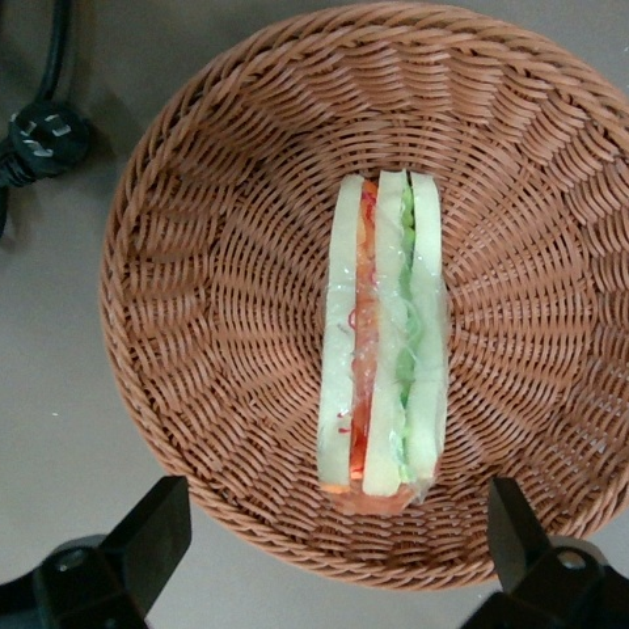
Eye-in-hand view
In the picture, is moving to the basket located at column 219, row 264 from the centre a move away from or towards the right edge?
away from
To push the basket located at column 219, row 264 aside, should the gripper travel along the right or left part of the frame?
left
